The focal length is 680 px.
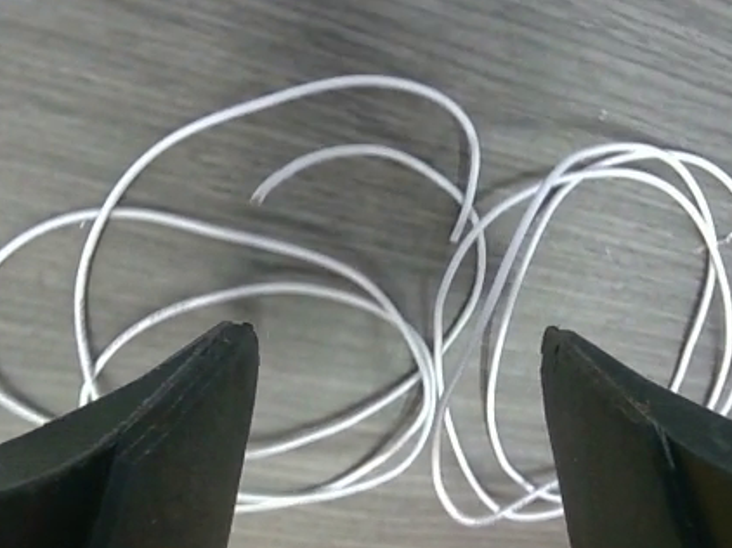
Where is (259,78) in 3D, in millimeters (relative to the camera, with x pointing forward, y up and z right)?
(138, 39, -21)

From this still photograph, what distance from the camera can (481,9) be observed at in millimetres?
136

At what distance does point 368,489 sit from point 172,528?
9.1 cm

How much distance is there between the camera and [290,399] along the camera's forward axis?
0.554ft

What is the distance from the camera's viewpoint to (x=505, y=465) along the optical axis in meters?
0.182

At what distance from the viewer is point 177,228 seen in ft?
0.487

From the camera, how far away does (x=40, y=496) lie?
0.065 metres

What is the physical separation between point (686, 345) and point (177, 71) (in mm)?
141

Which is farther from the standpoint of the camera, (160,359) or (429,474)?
(429,474)

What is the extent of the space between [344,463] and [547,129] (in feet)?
0.322

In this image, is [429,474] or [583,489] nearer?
[583,489]

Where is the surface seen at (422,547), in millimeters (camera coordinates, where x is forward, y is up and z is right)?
(194, -77, 16)

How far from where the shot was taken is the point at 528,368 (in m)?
0.173

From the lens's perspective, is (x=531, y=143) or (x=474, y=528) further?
(x=474, y=528)

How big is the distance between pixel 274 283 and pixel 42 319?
0.051 meters

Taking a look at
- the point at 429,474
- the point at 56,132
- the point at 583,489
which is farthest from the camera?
the point at 429,474

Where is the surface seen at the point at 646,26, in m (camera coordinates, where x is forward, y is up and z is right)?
(0.141, 0.053, 0.060)

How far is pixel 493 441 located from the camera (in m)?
0.179

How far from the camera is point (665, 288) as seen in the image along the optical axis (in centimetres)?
16.8

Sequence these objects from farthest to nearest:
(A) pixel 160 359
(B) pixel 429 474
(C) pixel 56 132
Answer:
(B) pixel 429 474
(A) pixel 160 359
(C) pixel 56 132

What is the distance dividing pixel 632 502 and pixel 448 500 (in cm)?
10.3

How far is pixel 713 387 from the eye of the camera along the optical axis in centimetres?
18.3

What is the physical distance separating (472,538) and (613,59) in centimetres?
13.5
